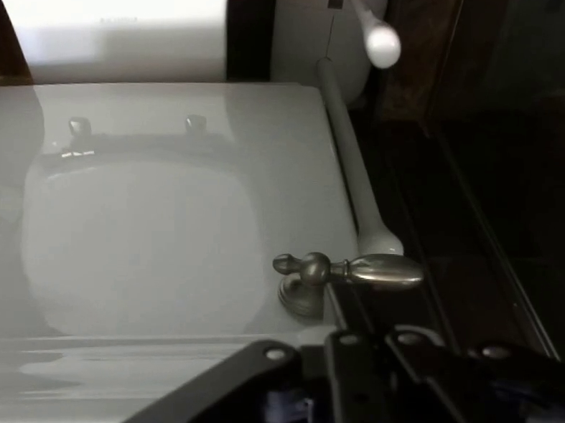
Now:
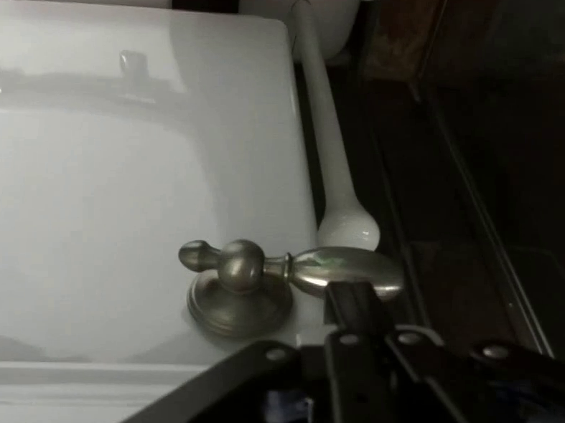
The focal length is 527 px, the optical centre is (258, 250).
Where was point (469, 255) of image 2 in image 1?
[478, 266]
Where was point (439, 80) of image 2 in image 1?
[445, 118]
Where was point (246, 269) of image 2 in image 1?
[319, 271]
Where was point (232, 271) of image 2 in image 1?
[310, 272]
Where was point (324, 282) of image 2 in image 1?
[372, 278]
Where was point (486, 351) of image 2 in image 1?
on the gripper
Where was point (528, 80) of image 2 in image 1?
[524, 113]
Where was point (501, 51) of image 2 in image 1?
[498, 90]
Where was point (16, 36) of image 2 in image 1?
[111, 109]
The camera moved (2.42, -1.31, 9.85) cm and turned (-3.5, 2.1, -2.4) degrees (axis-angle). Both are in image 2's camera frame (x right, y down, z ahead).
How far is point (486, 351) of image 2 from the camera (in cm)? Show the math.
Same point in image 1: it moves with the camera, so can't triangulate
Depth ≈ 12.0 cm
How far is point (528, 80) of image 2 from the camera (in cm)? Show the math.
Same point in image 1: (524, 113)
Lens distortion: small
Corrected for the turn = (524, 113) rotated by (3.5, -2.1, 2.4) degrees = (511, 92)
Parallax in x = 511 - 528 = -17 px
Pixels from centre = 511 - 258 = 253 px
Depth = (focal length * move right - pixels from centre * move ahead) / parallax = (527 * 2.42 - 253 * 9.85) / (-17) = (1275.34 - 2492.05) / (-17) = -1216.71 / (-17) = 71.6 cm
